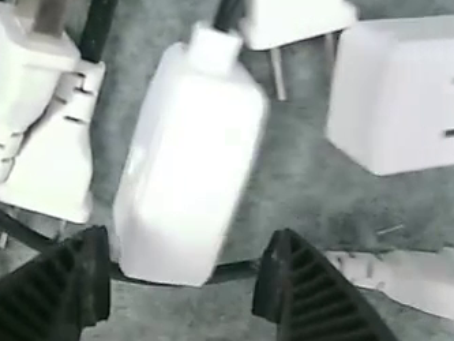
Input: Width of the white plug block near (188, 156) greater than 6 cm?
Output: Nope
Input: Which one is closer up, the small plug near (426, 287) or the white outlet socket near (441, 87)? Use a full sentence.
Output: Comparing the small plug near (426, 287) and the white outlet socket near (441, 87), the smaller distance from the camera belongs to the white outlet socket.
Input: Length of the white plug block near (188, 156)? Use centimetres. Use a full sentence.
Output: In the real world, the longest dimension of the white plug block near (188, 156) is about 5.8 cm.
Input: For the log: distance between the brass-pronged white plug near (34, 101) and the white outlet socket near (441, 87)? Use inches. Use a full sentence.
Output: The distance from the brass-pronged white plug near (34, 101) to the white outlet socket near (441, 87) is 3.4 in.
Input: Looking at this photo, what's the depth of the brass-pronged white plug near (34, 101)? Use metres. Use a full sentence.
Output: In this image, the depth of the brass-pronged white plug near (34, 101) is roughly 0.132 m.
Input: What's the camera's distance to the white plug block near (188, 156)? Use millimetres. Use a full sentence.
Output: In this image, the depth of the white plug block near (188, 156) is roughly 130 mm.
